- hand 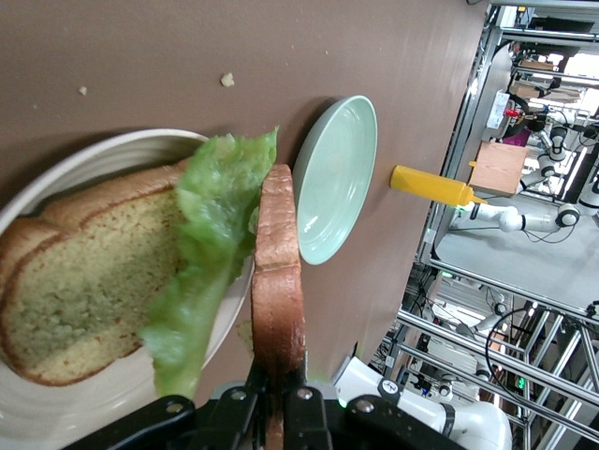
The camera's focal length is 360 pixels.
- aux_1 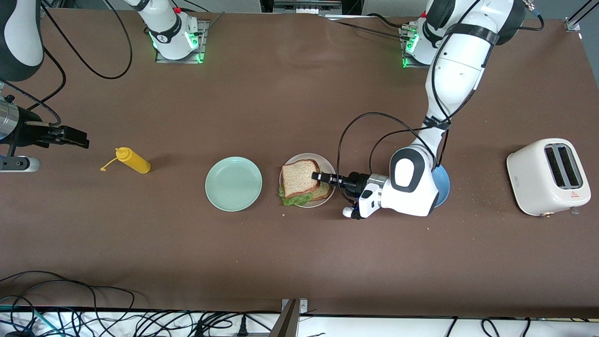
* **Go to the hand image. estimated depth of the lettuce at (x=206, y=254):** 185 mm.
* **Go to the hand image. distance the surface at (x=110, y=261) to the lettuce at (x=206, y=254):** 46 mm.
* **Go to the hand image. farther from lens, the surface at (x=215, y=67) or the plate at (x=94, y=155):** The surface at (x=215, y=67).
